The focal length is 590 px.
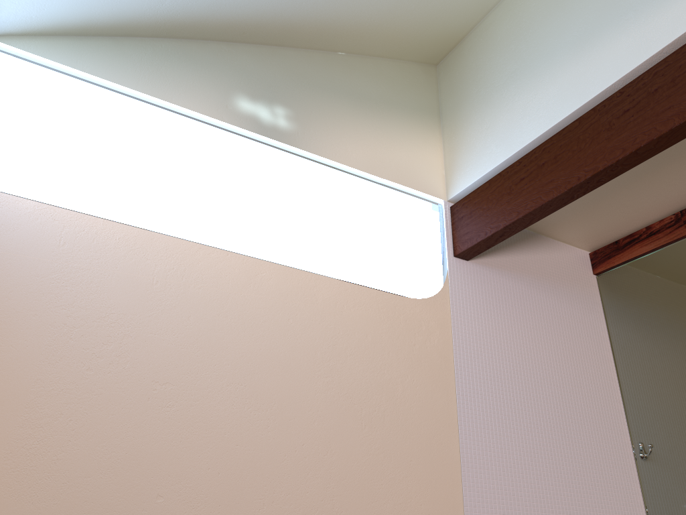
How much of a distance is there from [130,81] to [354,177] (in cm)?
103

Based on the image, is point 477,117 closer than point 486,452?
No

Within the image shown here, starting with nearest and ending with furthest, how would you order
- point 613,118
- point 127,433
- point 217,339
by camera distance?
point 127,433 → point 217,339 → point 613,118

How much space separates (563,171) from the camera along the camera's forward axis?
91.9 inches

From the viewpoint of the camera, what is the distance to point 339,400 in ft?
7.16

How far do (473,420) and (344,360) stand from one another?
0.64 metres

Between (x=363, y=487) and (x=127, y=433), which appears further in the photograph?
(x=363, y=487)

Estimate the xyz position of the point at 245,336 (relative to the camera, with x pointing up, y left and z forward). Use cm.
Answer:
(-20, 34, 209)

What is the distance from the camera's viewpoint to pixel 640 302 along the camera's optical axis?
9.98 ft

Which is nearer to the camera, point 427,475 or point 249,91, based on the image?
point 427,475

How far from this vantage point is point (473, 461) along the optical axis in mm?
2375

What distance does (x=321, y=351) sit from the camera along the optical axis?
2.23 metres

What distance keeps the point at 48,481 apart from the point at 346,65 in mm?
2358

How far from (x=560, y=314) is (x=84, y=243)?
226cm

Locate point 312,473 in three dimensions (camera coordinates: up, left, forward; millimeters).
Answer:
(-654, 104, 2019)

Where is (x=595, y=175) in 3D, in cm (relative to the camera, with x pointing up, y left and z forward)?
(39, -93, 219)

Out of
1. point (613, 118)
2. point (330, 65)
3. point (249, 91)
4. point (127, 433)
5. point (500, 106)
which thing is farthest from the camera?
point (330, 65)

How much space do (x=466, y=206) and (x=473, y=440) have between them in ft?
3.57

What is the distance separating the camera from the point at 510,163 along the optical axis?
2.69m

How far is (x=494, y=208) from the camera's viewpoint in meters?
2.64

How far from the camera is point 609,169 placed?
2.16m

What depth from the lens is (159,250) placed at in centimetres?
207

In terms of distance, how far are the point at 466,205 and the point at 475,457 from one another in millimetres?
1162
